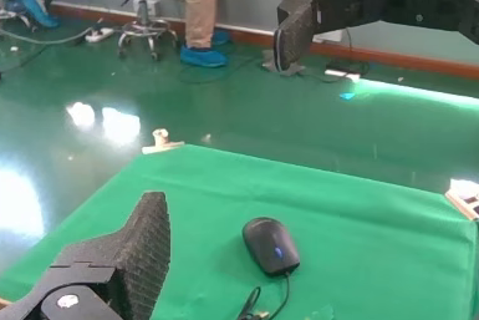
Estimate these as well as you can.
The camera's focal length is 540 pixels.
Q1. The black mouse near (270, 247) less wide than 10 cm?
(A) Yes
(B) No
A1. A

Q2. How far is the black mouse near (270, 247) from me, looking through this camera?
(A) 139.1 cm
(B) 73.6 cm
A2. B

